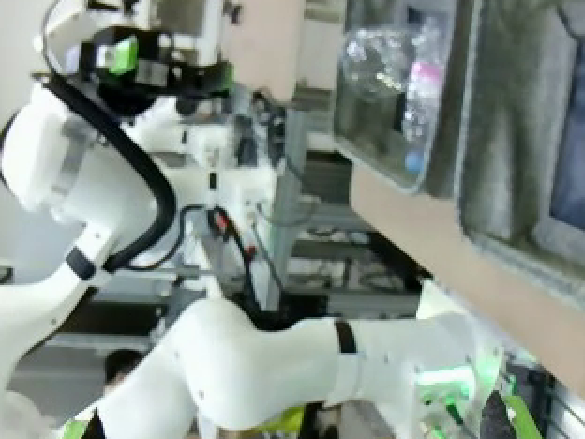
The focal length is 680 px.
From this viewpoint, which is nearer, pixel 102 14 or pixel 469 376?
pixel 102 14

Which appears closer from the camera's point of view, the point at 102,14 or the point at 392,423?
the point at 102,14

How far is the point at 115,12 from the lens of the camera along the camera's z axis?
66.9 centimetres

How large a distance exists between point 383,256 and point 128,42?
73.00 inches

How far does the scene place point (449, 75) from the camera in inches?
24.08

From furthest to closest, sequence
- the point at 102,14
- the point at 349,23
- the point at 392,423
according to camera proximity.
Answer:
the point at 392,423 → the point at 349,23 → the point at 102,14

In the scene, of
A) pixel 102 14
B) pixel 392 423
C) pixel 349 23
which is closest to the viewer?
pixel 102 14

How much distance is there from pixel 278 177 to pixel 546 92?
1.332 meters

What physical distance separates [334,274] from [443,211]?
1.626m

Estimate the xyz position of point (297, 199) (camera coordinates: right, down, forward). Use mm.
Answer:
(13, -54, 1869)

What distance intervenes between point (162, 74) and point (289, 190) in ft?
4.006

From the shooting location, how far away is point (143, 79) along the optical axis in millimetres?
629

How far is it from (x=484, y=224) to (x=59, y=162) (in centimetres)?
47.2

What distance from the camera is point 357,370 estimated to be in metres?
0.874

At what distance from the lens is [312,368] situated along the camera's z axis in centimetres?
84.5

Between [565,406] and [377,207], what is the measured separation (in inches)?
14.34

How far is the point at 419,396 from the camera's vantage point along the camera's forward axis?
2.924 feet

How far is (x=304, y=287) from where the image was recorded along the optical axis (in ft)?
7.047

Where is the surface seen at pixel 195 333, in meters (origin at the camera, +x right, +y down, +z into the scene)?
(-0.119, 0.140, 0.836)

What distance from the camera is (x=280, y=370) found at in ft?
2.684

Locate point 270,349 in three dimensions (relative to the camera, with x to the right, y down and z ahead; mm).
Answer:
(-26, 160, 833)

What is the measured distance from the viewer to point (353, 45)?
86.8 cm
